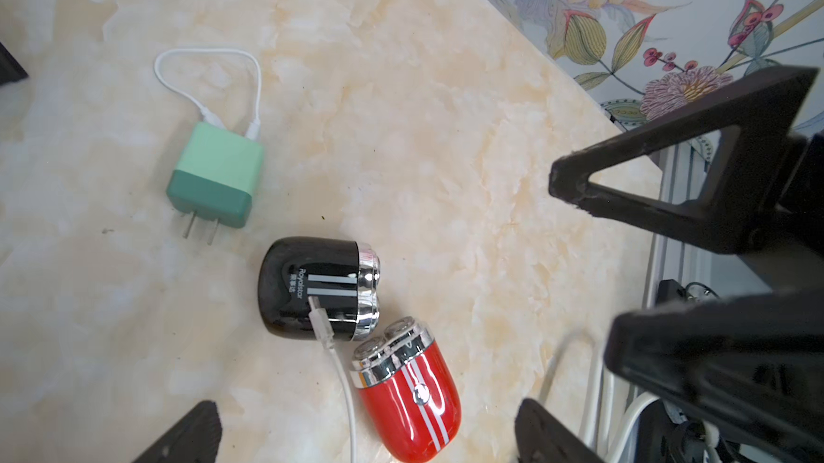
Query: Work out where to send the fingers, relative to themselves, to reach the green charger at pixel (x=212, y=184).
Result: Travel 0.086 metres to the left, 0.036 metres up and 0.106 metres forward.
